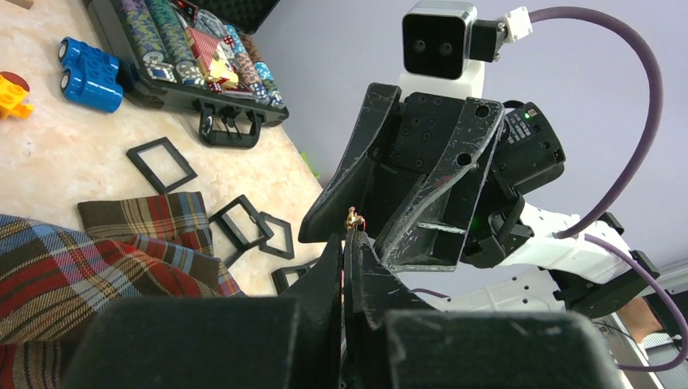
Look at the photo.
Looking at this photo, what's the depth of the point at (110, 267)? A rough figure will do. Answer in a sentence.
In this image, the depth of the point at (110, 267) is roughly 19 cm.

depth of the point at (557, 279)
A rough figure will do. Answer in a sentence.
The point at (557, 279) is at a depth of 48 cm.

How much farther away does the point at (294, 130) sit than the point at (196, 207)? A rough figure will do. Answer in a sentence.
Relative to the point at (196, 207), the point at (294, 130) is further back by 41 cm.

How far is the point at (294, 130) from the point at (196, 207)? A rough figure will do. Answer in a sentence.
In the real scene, the point at (294, 130) and the point at (196, 207) are separated by 45 cm, point to point.

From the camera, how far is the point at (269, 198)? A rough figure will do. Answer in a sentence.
The point at (269, 198) appears at a camera distance of 64 cm.

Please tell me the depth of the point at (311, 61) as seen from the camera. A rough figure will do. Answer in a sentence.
In this image, the depth of the point at (311, 61) is roughly 79 cm.

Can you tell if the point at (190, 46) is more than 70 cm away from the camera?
no

